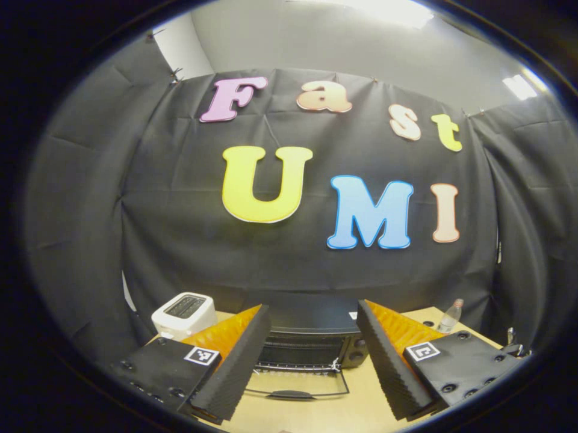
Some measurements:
> Could you estimate how far the surface at (345,89) is from the camera? (in millimeters)
751
> What's the camera's distance to the surface at (325,222)? (in millimeters)
712
> How far does the surface at (394,246) lie from the point of view of this shot? (in millimeters)
694
